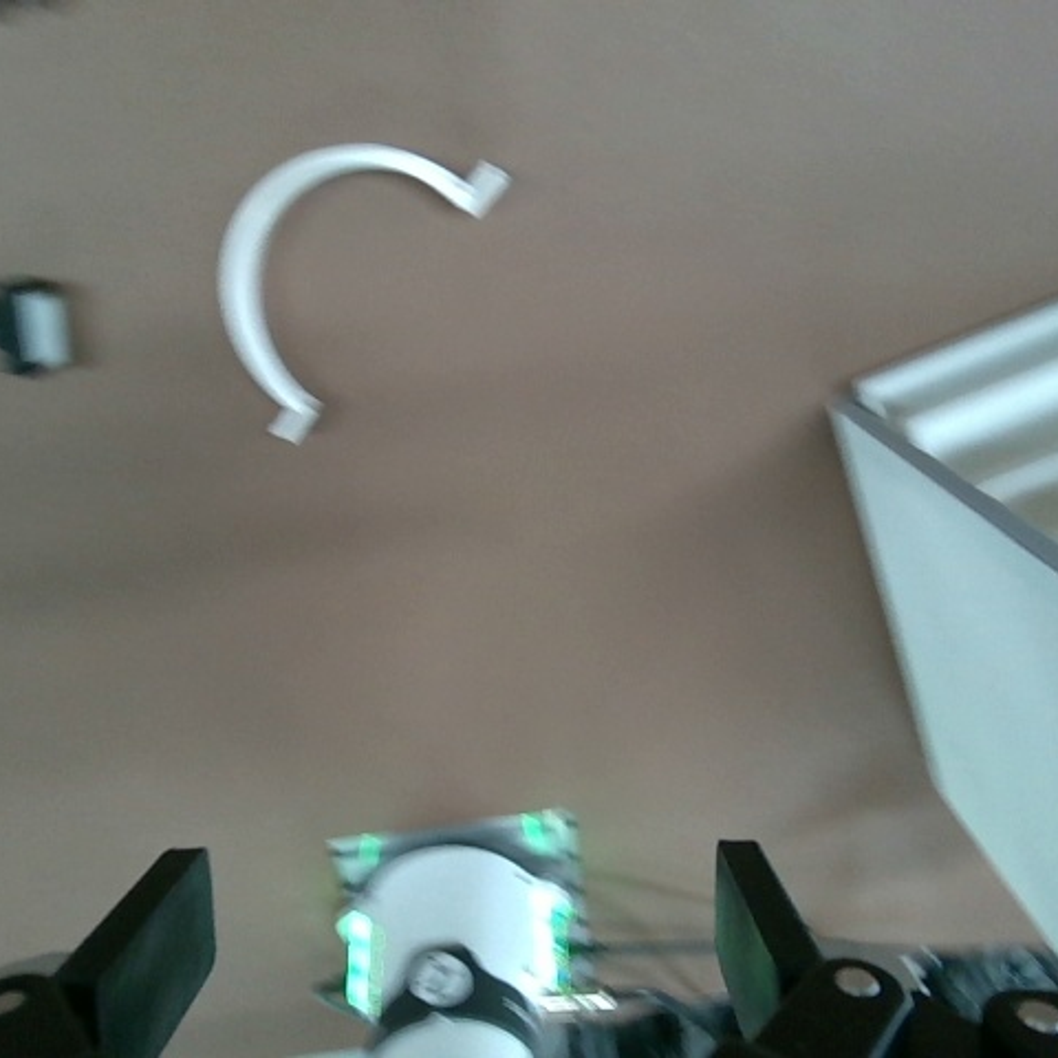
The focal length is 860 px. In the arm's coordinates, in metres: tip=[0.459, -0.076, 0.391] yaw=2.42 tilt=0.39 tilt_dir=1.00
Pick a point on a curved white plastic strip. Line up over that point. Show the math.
Curved white plastic strip: pixel (307, 170)
Spot straight below the gripper: (462, 345)
Offset right in the picture ~ -0.080 m
Offset up in the picture ~ 0.100 m
Picture right, in the arm's axes = (cos(yaw), sin(yaw)) = (cos(2.42), sin(2.42)) = (-0.751, 0.661)
Picture up, in the arm's axes = (-sin(yaw), cos(yaw)) = (-0.661, -0.751)
Move = offset right * picture right + offset up * picture up = -0.080 * (-0.751, 0.661) + 0.100 * (-0.661, -0.751) = (-0.006, -0.128) m
Target = tip + move = (0.459, -0.076) + (-0.006, -0.128) = (0.453, -0.204) m
Distance to move = sqrt((-0.006)**2 + (-0.128)**2) = 0.128 m
Lined up already (within 0.02 m)? 0.128 >= 0.02, so no
